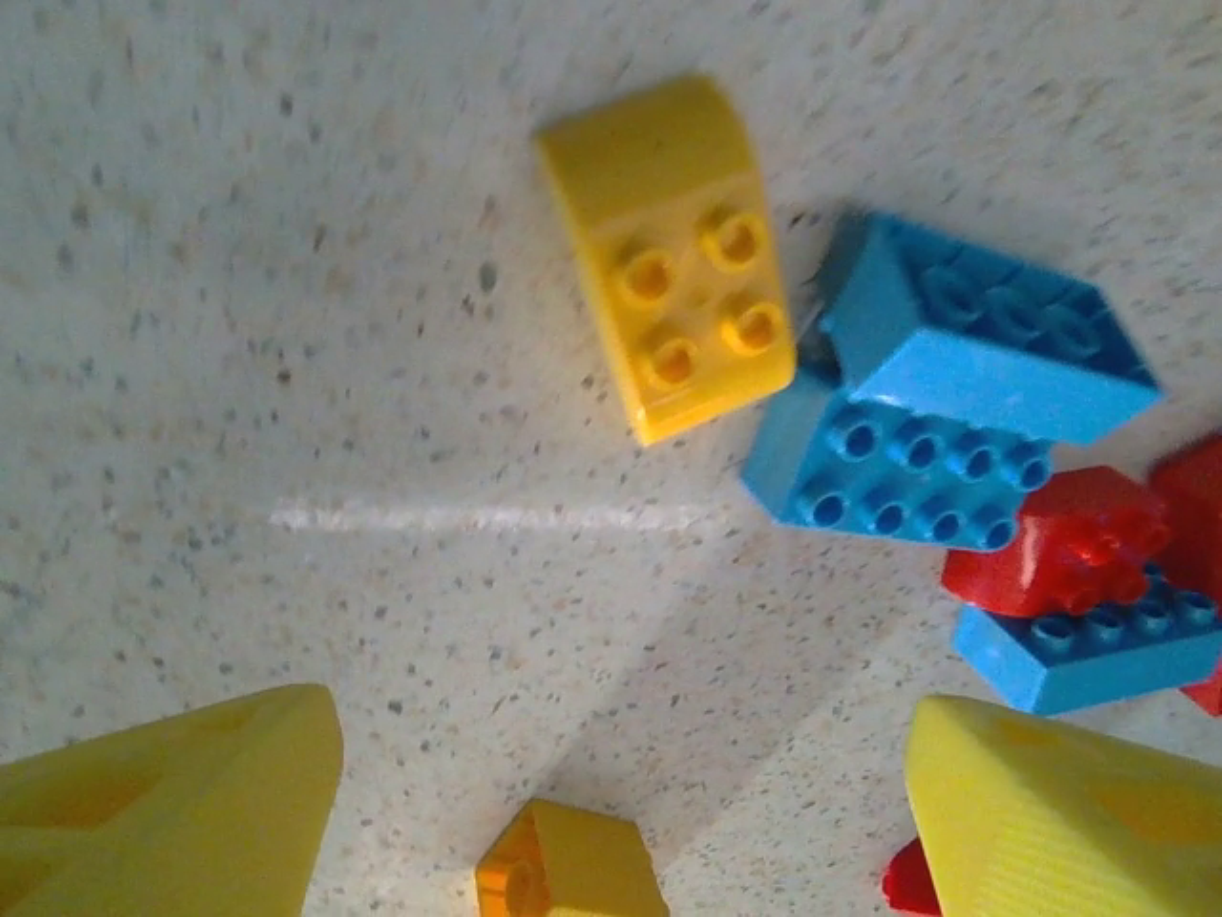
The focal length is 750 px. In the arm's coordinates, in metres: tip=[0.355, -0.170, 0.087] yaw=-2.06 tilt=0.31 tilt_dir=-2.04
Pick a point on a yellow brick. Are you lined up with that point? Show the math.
Yellow brick: pixel (562, 860)
Spot straight below the gripper: (516, 470)
Offset right in the image ≈ 0.002 m
Offset up in the image ≈ -0.106 m
Image right, in the arm's axes = (cos(yaw), sin(yaw)) = (cos(-2.06), sin(-2.06)) = (-0.470, -0.883)
Image up, in the arm's axes = (-sin(yaw), cos(yaw)) = (0.883, -0.470)
Move = offset right × image right + offset up × image up = 0.002 × (-0.470, -0.883) + (-0.106) × (0.883, -0.470) = (-0.095, 0.048) m
Goal = tip + move = (0.355, -0.170) + (-0.095, 0.048) = (0.260, -0.122) m
Length of the move = √((-0.095)² + 0.048²) = 0.106 m
Lined up (within 0.02 m)? 0.106 ≥ 0.02, so no
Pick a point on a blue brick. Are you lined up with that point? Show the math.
Blue brick: pixel (951, 329)
Spot straight below the gripper: (516, 470)
Offset right in the image ≈ 0.077 m
Offset up in the image ≈ 0.032 m
Image right, in the arm's axes = (cos(yaw), sin(yaw)) = (cos(-2.06), sin(-2.06)) = (-0.470, -0.883)
Image up, in the arm's axes = (-sin(yaw), cos(yaw)) = (0.883, -0.470)
Move = offset right × image right + offset up × image up = 0.077 × (-0.470, -0.883) + 0.032 × (0.883, -0.470) = (-0.008, -0.083) m
Goal = tip + move = (0.355, -0.170) + (-0.008, -0.083) = (0.347, -0.253) m
Length of the move = √((-0.008)² + (-0.083)²) = 0.083 m
Lined up (within 0.02 m)? 0.083 ≥ 0.02, so no
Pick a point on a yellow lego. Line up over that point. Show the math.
Yellow lego: pixel (655, 176)
Spot straight below the gripper: (516, 470)
Offset right in the image ≈ 0.023 m
Offset up in the image ≈ 0.059 m
Image right, in the arm's axes = (cos(yaw), sin(yaw)) = (cos(-2.06), sin(-2.06)) = (-0.470, -0.883)
Image up, in the arm's axes = (-sin(yaw), cos(yaw)) = (0.883, -0.470)
Move = offset right × image right + offset up × image up = 0.023 × (-0.470, -0.883) + 0.059 × (0.883, -0.470) = (0.041, -0.048) m
Goal = tip + move = (0.355, -0.170) + (0.041, -0.048) = (0.396, -0.218) m
Length of the move = √(0.041² + (-0.048)²) = 0.063 m
Lined up already (within 0.02 m)? 0.063 ≥ 0.02, so no
